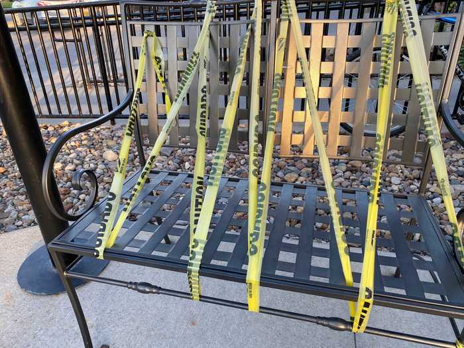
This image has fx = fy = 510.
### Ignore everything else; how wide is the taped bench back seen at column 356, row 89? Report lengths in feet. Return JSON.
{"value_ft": 2.0}

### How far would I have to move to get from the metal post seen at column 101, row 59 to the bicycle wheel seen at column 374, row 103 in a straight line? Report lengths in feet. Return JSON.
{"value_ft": 5.4}

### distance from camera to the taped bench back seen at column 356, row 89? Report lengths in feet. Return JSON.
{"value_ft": 5.3}

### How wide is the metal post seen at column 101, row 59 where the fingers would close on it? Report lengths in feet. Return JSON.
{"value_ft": 0.1}

